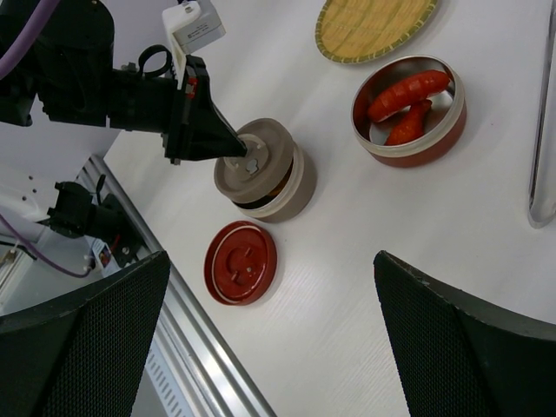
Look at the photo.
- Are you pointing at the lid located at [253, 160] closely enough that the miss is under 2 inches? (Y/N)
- N
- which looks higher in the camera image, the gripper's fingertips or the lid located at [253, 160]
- In the camera image, the lid located at [253, 160] appears higher than the gripper's fingertips.
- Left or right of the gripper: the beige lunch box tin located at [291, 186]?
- From what I can see, right.
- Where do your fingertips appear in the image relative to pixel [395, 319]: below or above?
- The fingertips appear above pixel [395, 319] in the image.
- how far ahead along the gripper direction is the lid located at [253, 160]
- Around 0.237 meters forward.
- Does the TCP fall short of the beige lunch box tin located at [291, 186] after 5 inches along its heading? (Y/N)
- Y
